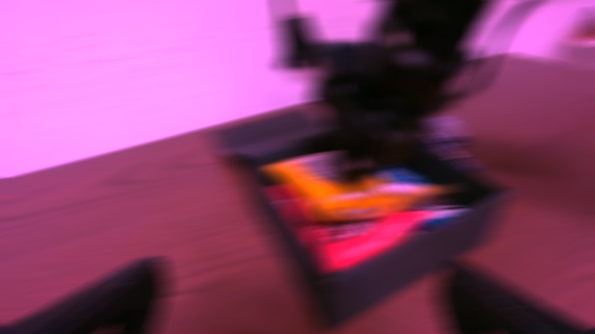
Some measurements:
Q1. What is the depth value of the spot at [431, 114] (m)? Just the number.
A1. 0.200

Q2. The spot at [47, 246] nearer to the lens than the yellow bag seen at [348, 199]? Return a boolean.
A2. False

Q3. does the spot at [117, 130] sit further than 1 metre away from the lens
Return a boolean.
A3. False

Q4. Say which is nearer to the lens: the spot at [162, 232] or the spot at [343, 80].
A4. spot at [343, 80]

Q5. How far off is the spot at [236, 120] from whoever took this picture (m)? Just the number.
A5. 0.617

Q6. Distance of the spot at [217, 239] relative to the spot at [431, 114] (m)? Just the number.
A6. 0.266

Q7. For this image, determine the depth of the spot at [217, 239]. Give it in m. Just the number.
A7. 0.351

